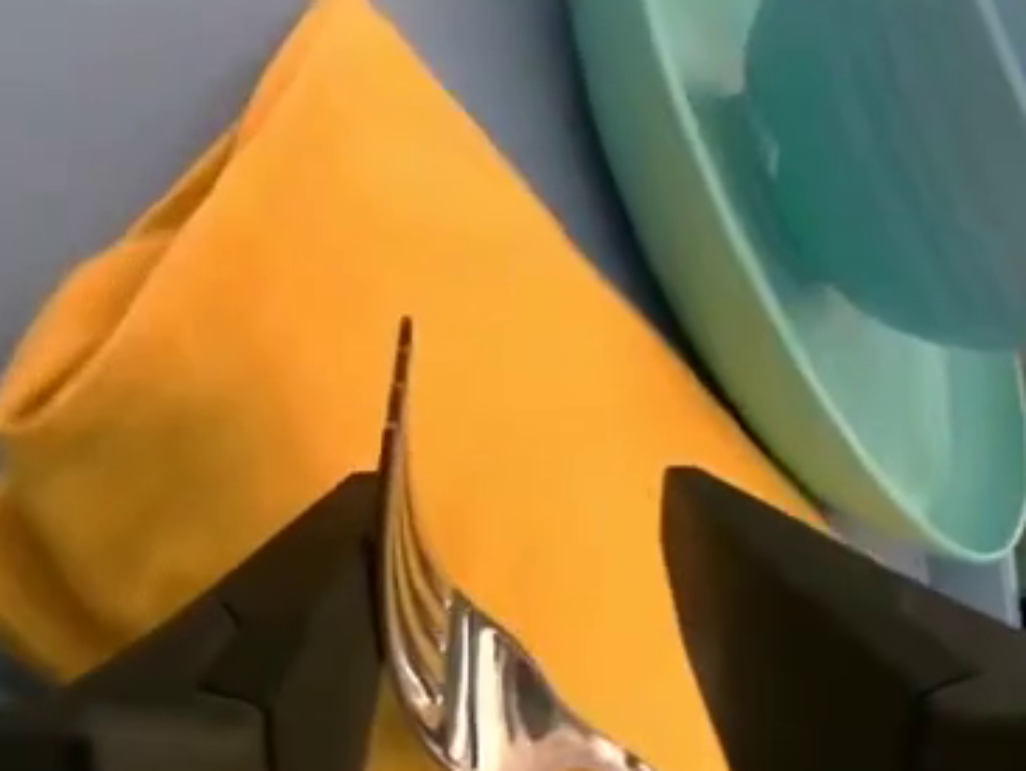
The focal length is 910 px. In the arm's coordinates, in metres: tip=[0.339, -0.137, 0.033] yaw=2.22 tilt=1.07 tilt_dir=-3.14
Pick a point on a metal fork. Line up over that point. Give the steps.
Metal fork: pixel (441, 640)
Spot straight below the gripper: (412, 522)
Offset right in the image ≈ -0.002 m
Offset up in the image ≈ -0.016 m
Image right, in the arm's axes = (cos(yaw), sin(yaw)) = (cos(2.22), sin(2.22)) = (-0.605, 0.797)
Image up, in the arm's axes = (-sin(yaw), cos(yaw)) = (-0.797, -0.605)
Move = offset right × image right + offset up × image up = -0.002 × (-0.605, 0.797) + (-0.016) × (-0.797, -0.605) = (0.014, 0.008) m
New position = tip + move = (0.339, -0.137) + (0.014, 0.008) = (0.353, -0.129) m
Length of the move = √(0.014² + 0.008²) = 0.016 m
Already lined up (within 0.02 m)? 0.016 < 0.02, so yes
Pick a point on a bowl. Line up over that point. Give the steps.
Bowl: pixel (932, 121)
Spot straight below the gripper: (412, 522)
Offset right in the image ≈ 0.105 m
Offset up in the image ≈ 0.097 m
Image right, in the arm's axes = (cos(yaw), sin(yaw)) = (cos(2.22), sin(2.22)) = (-0.605, 0.797)
Image up, in the arm's axes = (-sin(yaw), cos(yaw)) = (-0.797, -0.605)
Move = offset right × image right + offset up × image up = 0.105 × (-0.605, 0.797) + 0.097 × (-0.797, -0.605) = (-0.141, 0.025) m
New position = tip + move = (0.339, -0.137) + (-0.141, 0.025) = (0.198, -0.112) m
Length of the move = √((-0.141)² + 0.025²) = 0.143 m
Already lined up (within 0.02 m)? 0.143 ≥ 0.02, so no
